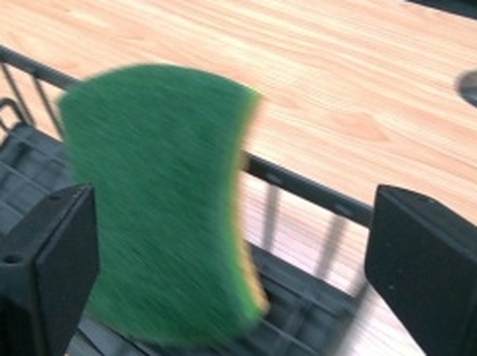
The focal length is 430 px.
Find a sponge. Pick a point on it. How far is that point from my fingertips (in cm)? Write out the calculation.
Where the fingertips would meet: at (232, 223), depth ≈ 11.2 cm
Sponge: at (166, 197), depth ≈ 14.9 cm
Ahead = object depth - fingertip depth = 14.9 - 11.2 = 3.7 cm
Right of the fingertips ≈ -2.0 cm
Down from the fingertips ≈ -0.7 cm
Distance = sqrt(ahead^2 + right^2 + down^2) = sqrt(3.7^2 + (-2.0)^2 + (-0.7)^2) = 4.3 cm
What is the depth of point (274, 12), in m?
0.40
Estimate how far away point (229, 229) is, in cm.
14.6
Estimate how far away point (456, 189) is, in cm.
26.9
